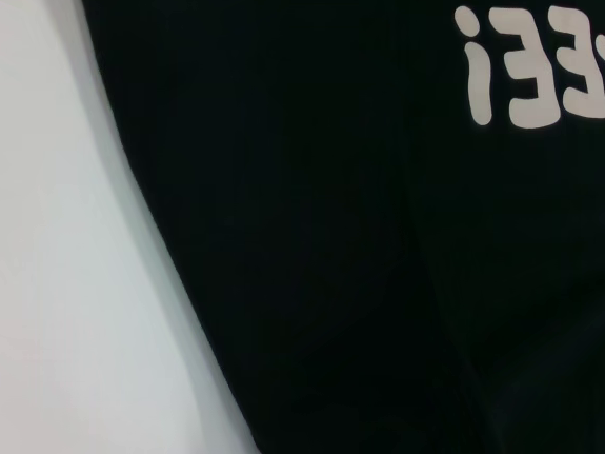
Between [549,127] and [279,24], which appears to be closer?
[279,24]

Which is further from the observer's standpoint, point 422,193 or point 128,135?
point 422,193

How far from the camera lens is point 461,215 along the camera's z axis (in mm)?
243

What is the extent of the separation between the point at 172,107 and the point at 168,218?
32 mm

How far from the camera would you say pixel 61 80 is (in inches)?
6.85

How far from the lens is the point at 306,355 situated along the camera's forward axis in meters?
0.193

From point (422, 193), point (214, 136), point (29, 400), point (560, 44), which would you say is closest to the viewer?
point (29, 400)

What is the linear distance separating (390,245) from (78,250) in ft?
0.334

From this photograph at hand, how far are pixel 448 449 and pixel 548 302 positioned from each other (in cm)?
8.2

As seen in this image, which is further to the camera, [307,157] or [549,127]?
[549,127]

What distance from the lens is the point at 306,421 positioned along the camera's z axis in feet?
0.625

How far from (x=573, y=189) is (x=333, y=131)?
0.417 ft

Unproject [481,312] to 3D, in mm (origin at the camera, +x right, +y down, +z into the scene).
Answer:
(66, 32, 240)

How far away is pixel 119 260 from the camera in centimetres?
17.3

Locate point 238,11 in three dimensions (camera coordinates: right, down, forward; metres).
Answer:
(-0.020, -0.068, 0.203)

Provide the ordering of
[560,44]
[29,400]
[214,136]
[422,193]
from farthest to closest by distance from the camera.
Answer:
[560,44], [422,193], [214,136], [29,400]

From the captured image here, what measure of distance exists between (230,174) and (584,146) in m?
0.180

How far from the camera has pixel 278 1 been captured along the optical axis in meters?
0.214

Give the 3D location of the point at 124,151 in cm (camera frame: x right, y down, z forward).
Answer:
(-5.0, -2.1, 18.0)

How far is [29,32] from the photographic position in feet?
0.564

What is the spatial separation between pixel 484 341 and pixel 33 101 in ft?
0.561

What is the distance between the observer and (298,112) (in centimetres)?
20.9

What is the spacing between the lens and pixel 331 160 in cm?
21.2
